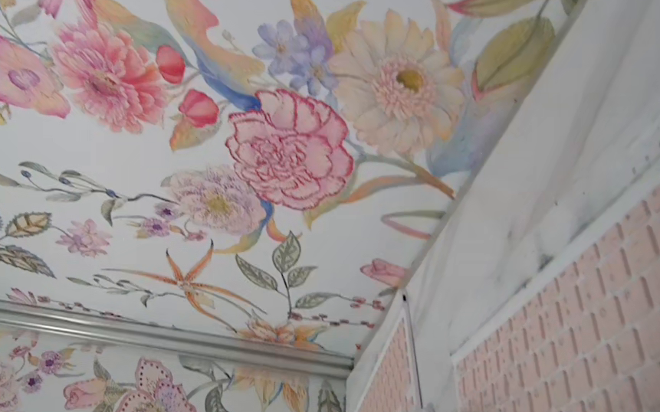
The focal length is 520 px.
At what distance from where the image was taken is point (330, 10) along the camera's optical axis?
415 mm

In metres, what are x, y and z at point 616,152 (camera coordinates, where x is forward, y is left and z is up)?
(0.284, -0.132, 0.023)

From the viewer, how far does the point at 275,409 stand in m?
0.844

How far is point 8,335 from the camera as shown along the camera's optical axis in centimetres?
79.7

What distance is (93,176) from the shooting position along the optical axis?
56.0 centimetres

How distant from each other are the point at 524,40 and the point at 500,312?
0.189 meters

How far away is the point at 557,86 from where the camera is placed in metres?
0.364

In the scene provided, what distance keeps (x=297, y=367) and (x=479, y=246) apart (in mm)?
525

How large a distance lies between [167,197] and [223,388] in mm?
395

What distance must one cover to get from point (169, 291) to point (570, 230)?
583mm

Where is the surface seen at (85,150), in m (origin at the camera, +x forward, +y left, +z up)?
(0.529, 0.271, 0.058)

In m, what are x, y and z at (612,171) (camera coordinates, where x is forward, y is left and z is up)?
(0.284, -0.130, 0.014)

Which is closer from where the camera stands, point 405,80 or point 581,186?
point 581,186

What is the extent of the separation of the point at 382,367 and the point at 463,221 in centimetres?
23.1

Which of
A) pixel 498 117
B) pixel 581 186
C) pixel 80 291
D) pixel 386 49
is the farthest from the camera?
pixel 80 291

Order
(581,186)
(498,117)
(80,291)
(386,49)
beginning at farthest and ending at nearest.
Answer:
(80,291)
(498,117)
(386,49)
(581,186)

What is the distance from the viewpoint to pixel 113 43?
434 millimetres

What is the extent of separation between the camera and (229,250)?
662mm

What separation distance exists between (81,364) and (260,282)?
0.369 meters

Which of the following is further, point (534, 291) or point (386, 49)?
point (386, 49)

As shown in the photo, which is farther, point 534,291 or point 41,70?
point 41,70

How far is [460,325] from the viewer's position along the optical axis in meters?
0.428

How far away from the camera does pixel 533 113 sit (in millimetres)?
387
